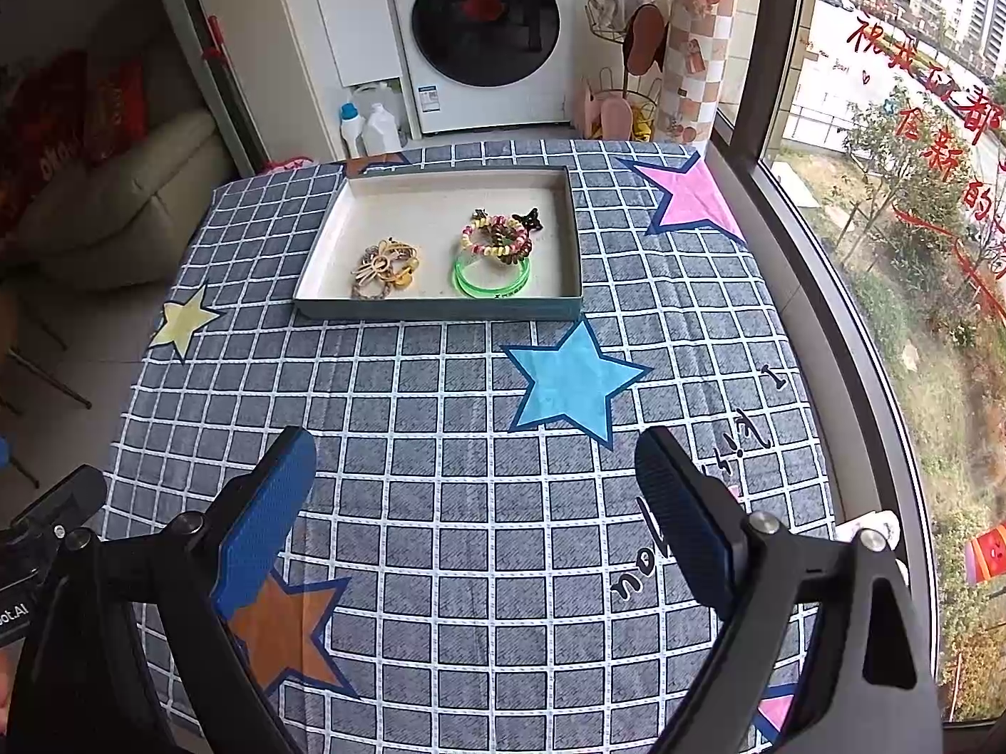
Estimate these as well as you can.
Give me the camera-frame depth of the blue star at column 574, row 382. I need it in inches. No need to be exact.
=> Roughly 15 inches.
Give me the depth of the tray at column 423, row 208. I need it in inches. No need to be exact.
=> Roughly 21 inches.
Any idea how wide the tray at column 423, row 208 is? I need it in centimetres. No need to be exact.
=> Roughly 30 centimetres.
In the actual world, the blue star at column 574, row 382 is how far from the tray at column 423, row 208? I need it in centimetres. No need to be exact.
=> Roughly 29 centimetres.
